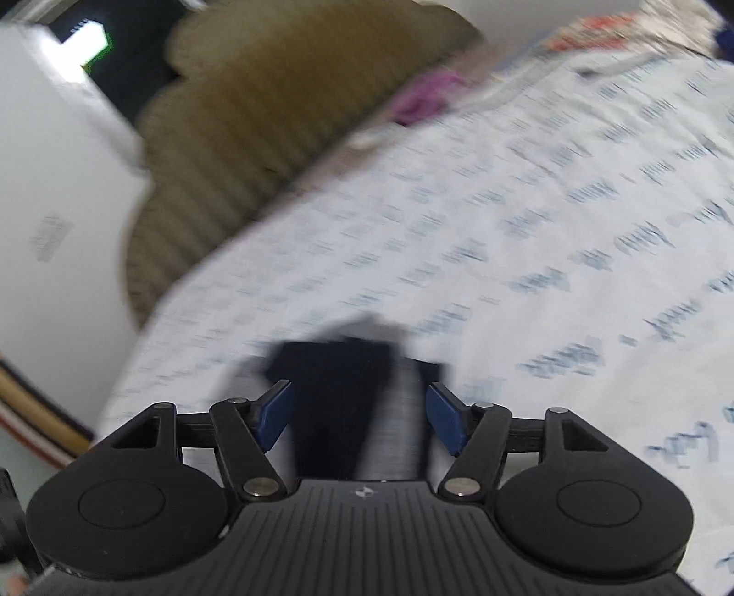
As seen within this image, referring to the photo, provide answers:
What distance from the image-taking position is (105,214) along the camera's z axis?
83.2 cm

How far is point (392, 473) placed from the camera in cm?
16.1

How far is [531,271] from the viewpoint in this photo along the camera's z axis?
20.4 cm

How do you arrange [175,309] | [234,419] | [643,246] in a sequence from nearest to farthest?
[234,419] → [643,246] → [175,309]

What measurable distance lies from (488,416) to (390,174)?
437 mm

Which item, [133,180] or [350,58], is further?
[350,58]

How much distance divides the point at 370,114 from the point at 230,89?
541 millimetres

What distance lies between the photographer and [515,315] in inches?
7.54

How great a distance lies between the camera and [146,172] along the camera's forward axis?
0.873m

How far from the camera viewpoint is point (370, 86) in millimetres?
1138

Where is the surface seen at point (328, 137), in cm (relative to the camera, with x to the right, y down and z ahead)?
(-12.8, -61.3, 111.1)

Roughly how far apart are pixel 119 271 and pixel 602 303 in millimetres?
1178

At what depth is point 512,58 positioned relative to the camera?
79.0 centimetres

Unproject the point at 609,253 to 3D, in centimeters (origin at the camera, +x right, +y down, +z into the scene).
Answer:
(15.0, -3.4, 16.8)

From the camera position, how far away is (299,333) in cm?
33.1

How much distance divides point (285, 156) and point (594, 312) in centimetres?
110.3

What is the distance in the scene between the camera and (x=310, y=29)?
95.4 cm

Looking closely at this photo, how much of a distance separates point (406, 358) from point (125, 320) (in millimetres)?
1062

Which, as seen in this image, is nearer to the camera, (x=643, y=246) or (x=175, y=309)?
(x=643, y=246)

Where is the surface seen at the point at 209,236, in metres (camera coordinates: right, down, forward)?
(-0.488, -0.228, 0.986)

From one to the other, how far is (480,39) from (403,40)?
58.7 centimetres

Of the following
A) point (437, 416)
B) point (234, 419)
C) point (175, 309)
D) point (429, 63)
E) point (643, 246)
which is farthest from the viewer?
point (429, 63)

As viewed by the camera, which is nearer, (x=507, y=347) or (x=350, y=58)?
(x=507, y=347)
